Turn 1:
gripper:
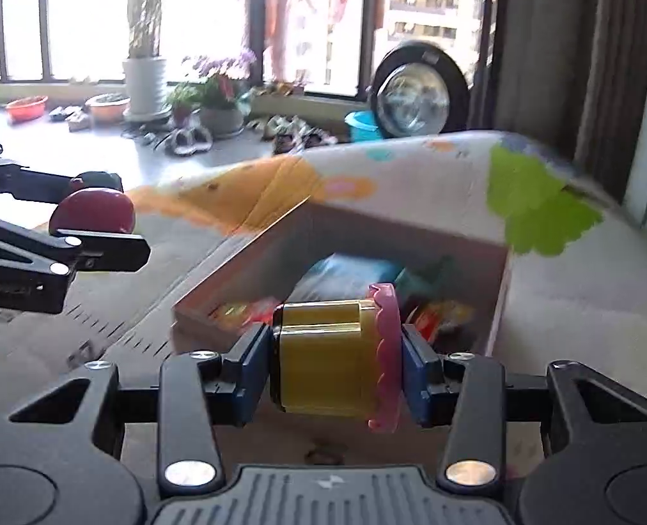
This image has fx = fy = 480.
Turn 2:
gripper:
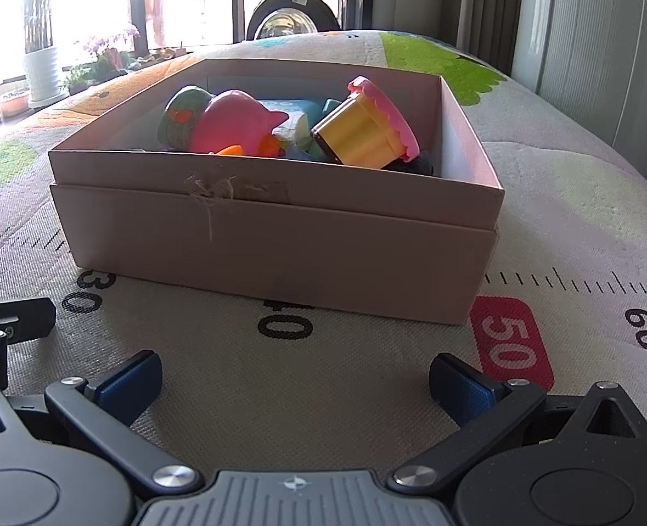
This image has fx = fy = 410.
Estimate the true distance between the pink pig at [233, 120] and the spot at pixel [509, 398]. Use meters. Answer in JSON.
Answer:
{"answer_m": 0.18}
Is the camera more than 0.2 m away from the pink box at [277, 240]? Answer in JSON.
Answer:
{"answer": false}
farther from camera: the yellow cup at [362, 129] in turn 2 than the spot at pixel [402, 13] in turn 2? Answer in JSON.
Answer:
{"answer": false}
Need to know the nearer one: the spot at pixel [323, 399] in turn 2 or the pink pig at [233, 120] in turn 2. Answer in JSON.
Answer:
{"answer": "spot at pixel [323, 399] in turn 2"}
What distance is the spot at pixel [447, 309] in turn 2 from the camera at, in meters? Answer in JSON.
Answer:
{"answer_m": 0.17}
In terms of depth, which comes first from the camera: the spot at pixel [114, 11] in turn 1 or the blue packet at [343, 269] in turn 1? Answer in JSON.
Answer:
{"answer": "blue packet at [343, 269] in turn 1"}
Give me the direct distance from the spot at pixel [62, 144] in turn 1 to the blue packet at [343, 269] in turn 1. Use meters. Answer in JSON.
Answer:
{"answer_m": 2.71}
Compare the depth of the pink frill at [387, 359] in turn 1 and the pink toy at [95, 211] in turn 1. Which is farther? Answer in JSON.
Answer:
{"answer": "pink toy"}
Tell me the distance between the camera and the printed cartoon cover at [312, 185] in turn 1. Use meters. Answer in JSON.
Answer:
{"answer_m": 0.60}
